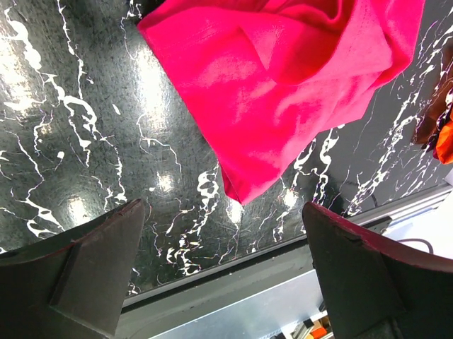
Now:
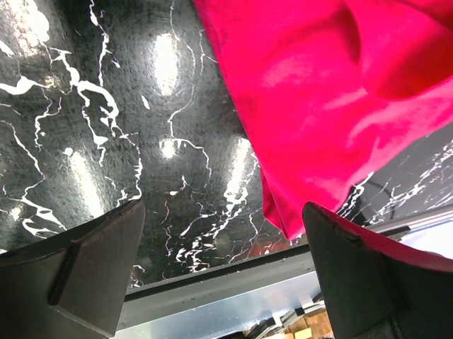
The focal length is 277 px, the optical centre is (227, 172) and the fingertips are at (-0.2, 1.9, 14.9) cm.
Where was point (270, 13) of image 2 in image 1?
[191, 32]
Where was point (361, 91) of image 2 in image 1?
[271, 80]
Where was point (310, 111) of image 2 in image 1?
[241, 100]
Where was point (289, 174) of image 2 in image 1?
[235, 151]
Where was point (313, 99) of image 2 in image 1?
[241, 91]
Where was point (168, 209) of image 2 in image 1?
[150, 205]
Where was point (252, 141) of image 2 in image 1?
[201, 129]
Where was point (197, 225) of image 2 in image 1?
[180, 222]
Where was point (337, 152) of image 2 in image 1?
[269, 129]
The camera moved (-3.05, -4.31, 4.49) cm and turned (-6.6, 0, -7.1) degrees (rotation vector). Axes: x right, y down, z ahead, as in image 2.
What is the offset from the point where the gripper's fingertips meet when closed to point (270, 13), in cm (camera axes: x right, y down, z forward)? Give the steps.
Same point in image 1: (191, 32)
Lens distortion: small
Corrected for the turn = (191, 32) rotated by (6.6, 0, 7.1) degrees = (209, -14)
Parallax in x = 209 − 270 = -61 px
Pixels from centre = 209 − 227 = -18 px
Depth = (focal length × move right − pixels from centre × move ahead) ÷ parallax = (277 × (-3.05) − (-18) × 4.49) ÷ (-61) = (-844.85 − (-80.82)) ÷ (-61) = -764.03 ÷ (-61) = 12.5 cm
Right of the camera = (x − centre x) × depth ÷ focal length = (270 − 227) × 12.5 ÷ 277 = 1.9 cm
Down from the camera = (y − centre y) × depth ÷ focal length = (13 − 172) × 12.5 ÷ 277 = -7.2 cm
Offset = (right, down, depth) − fingertips = (1.9, -7.2, 12.5) − (-0.2, 1.9, 14.9) = (2.1, -9.1, -2.4) cm
Between the fingers? no
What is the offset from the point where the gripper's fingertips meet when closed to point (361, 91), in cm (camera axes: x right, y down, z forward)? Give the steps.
Same point in image 1: (271, 80)
Lens distortion: small
Corrected for the turn = (271, 80) rotated by (6.6, 0, 7.1) degrees = (287, 50)
Parallax in x = 287 − 361 = -74 px
Pixels from centre = 287 − 227 = 60 px
Depth = (focal length × move right − pixels from centre × move ahead) ÷ parallax = (277 × (-3.05) − 60 × 4.49) ÷ (-74) = (-844.85 − 269.4) ÷ (-74) = -1114.25 ÷ (-74) = 15.1 cm
Right of the camera = (x − centre x) × depth ÷ focal length = (361 − 227) × 15.1 ÷ 277 = 7.3 cm
Down from the camera = (y − centre y) × depth ÷ focal length = (91 − 172) × 15.1 ÷ 277 = -4.4 cm
Offset = (right, down, depth) − fingertips = (7.3, -4.4, 15.1) − (-0.2, 1.9, 14.9) = (7.5, -6.3, 0.2) cm
Between the fingers? no
